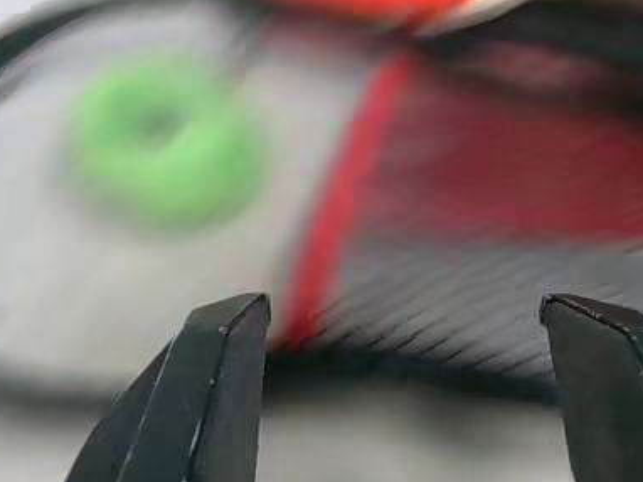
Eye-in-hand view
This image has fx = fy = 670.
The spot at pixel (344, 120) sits 217 mm from the camera.
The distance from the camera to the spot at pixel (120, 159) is 186 mm.
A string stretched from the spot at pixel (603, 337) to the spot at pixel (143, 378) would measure 57 mm.
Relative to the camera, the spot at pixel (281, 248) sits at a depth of 183 mm.
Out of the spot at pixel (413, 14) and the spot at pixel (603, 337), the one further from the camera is the spot at pixel (413, 14).
